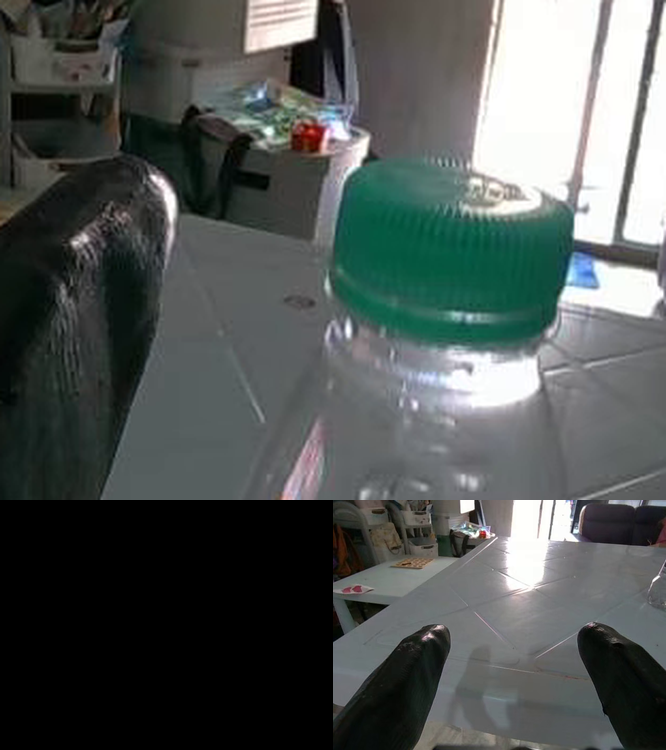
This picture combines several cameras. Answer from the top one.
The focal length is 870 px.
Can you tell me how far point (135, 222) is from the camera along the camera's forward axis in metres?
0.091

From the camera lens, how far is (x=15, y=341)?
6.5cm

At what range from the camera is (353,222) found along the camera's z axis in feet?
0.352

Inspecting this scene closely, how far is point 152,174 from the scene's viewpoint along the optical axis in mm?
104

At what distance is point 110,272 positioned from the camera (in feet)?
0.272

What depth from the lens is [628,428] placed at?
0.499 meters

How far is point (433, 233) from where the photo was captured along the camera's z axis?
100 millimetres

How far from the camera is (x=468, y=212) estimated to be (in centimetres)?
10.2

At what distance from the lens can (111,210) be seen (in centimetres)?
8.6
